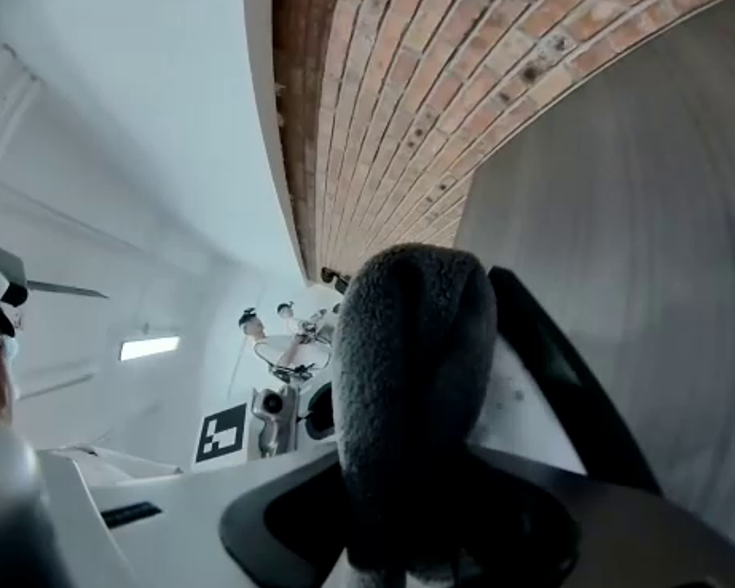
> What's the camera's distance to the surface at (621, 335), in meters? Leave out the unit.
0.157
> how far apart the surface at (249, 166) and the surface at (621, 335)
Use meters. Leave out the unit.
1.300
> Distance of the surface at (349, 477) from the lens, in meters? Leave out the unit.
0.066
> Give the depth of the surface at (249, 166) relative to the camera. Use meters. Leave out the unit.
1.007
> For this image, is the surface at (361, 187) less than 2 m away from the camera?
yes
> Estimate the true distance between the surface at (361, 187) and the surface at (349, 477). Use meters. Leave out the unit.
1.188
